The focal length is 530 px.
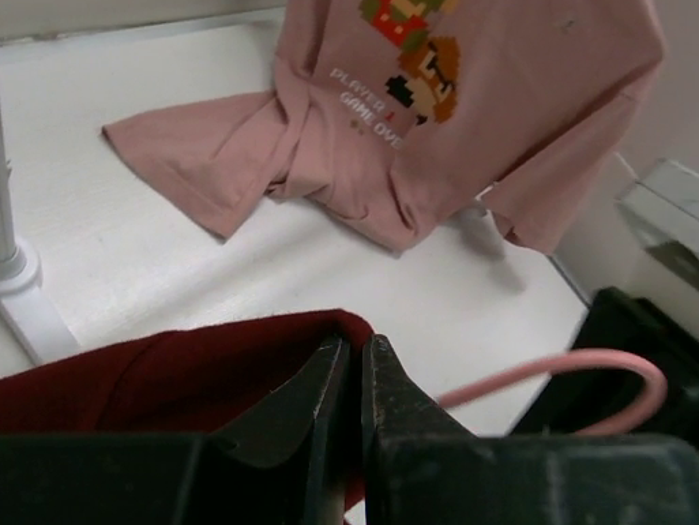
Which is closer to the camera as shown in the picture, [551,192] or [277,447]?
[277,447]

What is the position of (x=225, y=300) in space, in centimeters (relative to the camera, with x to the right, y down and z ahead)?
(-12.0, 3.7, 52.4)

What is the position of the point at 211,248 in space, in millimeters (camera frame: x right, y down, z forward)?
(-137, -13, 544)

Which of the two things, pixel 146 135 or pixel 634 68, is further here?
pixel 146 135

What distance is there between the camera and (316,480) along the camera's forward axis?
0.238 feet

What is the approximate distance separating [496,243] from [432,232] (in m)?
0.106

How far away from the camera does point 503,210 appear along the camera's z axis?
0.634 meters

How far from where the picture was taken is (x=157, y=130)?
57.0cm

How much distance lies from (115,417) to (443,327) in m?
0.499

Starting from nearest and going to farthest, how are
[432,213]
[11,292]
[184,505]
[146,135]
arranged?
[184,505], [11,292], [146,135], [432,213]

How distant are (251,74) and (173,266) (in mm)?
290

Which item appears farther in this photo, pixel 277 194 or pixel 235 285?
pixel 277 194

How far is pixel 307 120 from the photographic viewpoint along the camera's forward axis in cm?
64.4

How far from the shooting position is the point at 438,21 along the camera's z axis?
0.579 m

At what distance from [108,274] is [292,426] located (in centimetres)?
45.8

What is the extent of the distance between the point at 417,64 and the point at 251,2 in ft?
0.907

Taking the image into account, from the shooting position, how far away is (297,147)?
0.609 meters

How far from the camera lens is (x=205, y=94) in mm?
632

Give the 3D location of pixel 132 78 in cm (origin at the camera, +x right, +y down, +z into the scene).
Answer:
(-23.6, -20.1, 60.1)

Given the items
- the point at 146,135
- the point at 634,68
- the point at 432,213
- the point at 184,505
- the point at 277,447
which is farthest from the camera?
the point at 432,213

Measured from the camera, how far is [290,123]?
620mm

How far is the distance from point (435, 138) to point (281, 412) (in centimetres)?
58.1

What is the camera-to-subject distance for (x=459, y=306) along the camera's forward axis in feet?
2.117
